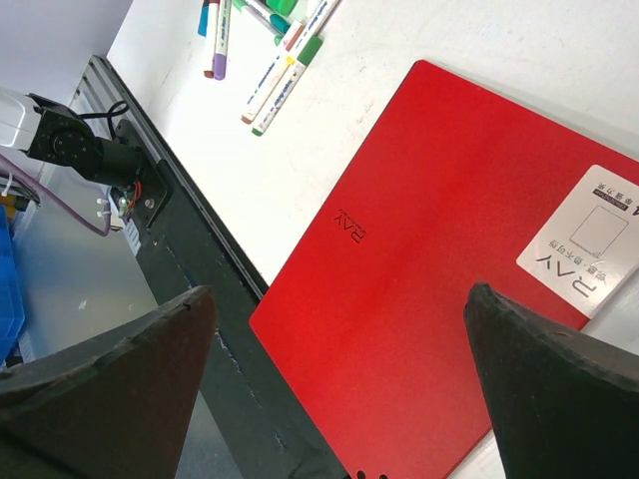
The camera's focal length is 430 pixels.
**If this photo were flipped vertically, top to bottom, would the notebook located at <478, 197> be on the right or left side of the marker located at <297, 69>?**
Right.

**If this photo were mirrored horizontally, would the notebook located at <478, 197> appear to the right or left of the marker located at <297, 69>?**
Left.

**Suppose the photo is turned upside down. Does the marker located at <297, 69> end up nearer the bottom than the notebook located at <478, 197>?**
Yes.

